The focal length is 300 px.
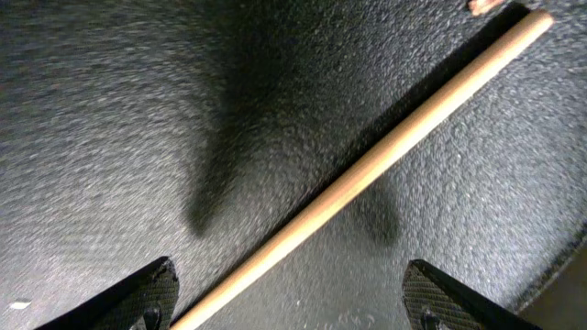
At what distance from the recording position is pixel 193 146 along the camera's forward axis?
0.080 meters

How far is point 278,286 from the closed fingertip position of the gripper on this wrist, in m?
0.026

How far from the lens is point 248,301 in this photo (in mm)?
124

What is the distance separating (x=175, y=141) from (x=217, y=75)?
23 mm

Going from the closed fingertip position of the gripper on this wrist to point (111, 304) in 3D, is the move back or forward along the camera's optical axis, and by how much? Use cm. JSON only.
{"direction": "back", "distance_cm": 3.2}

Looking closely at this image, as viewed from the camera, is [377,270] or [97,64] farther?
[377,270]

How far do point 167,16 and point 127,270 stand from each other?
9.6cm

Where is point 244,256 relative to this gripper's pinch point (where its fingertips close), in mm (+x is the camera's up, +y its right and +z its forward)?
(2, -16, 12)

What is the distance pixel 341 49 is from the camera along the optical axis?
0.210 feet

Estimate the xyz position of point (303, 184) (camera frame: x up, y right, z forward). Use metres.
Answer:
(-0.006, 0.004, 0.087)

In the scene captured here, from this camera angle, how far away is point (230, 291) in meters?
0.112

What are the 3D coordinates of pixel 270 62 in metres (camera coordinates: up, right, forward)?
(0.023, -0.005, 0.066)

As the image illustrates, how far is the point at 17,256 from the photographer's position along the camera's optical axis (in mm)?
110

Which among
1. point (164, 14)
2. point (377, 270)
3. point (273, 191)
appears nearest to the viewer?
point (164, 14)

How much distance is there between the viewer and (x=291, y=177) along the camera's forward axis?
85 millimetres

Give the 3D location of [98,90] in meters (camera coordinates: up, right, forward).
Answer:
(0.018, -0.046, 0.070)

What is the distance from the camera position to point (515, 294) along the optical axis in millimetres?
115

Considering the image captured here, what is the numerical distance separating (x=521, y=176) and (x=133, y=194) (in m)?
0.113

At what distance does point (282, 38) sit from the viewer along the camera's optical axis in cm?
6.3

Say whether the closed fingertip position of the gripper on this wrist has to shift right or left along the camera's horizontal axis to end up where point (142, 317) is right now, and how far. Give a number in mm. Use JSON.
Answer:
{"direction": "left", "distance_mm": 37}

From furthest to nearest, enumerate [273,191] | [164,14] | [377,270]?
[377,270] > [273,191] > [164,14]

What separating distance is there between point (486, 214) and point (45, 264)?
0.517ft

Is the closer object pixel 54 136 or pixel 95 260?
pixel 54 136

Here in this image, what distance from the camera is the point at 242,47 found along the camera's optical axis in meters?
0.064

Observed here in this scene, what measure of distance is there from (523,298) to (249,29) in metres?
0.138

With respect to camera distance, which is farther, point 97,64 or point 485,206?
point 485,206

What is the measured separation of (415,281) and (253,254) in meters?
0.054
